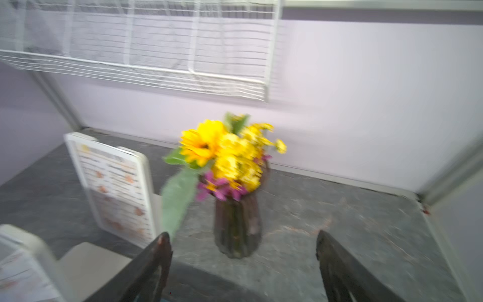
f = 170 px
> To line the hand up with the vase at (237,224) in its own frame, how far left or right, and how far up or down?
Left 11 millimetres and down 143 millimetres.
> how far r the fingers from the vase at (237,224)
About 196 millimetres.
